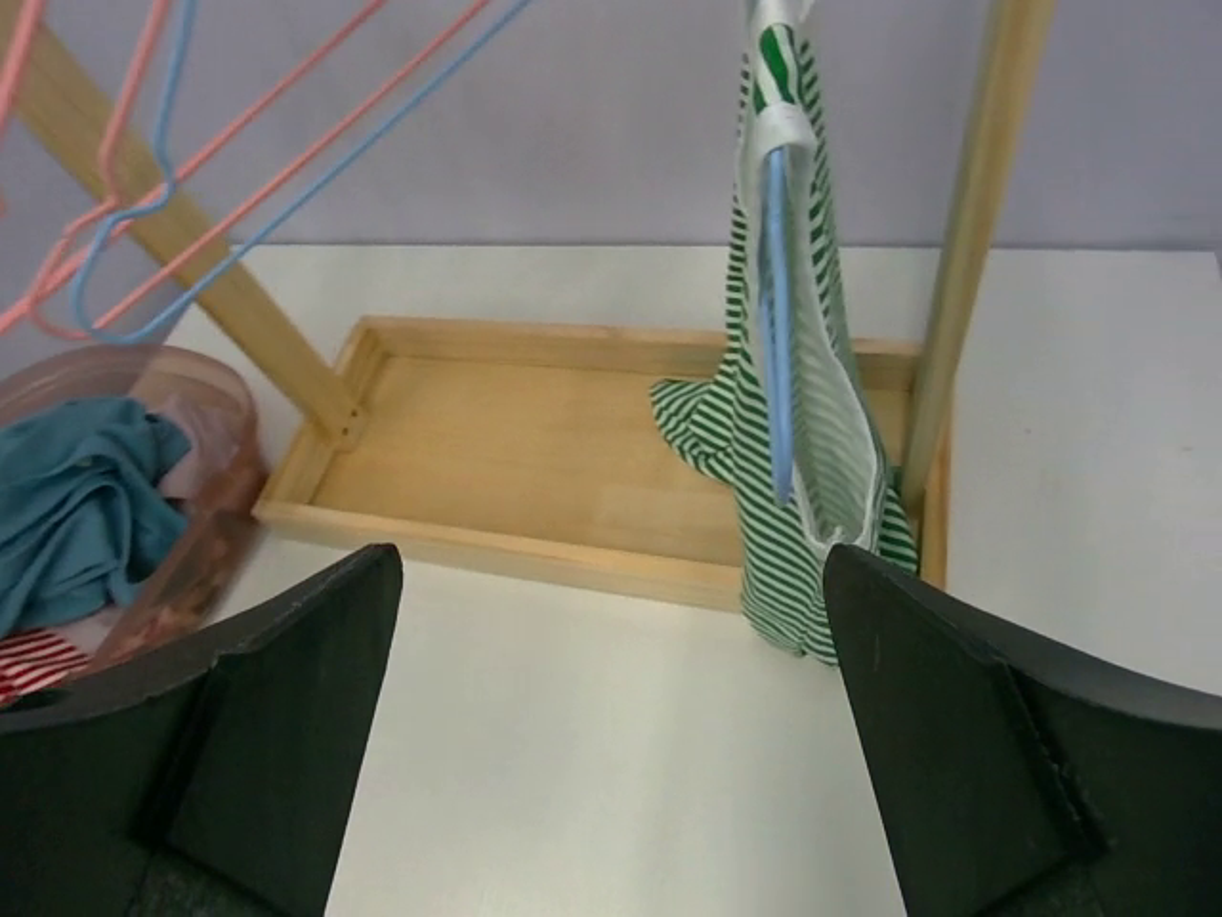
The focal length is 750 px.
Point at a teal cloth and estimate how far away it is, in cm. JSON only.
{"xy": [86, 524], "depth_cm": 59.3}
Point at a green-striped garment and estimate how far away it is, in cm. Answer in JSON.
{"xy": [715, 421], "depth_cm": 61.9}
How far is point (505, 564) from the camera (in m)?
0.606
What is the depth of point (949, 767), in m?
0.096
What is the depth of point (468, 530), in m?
0.601
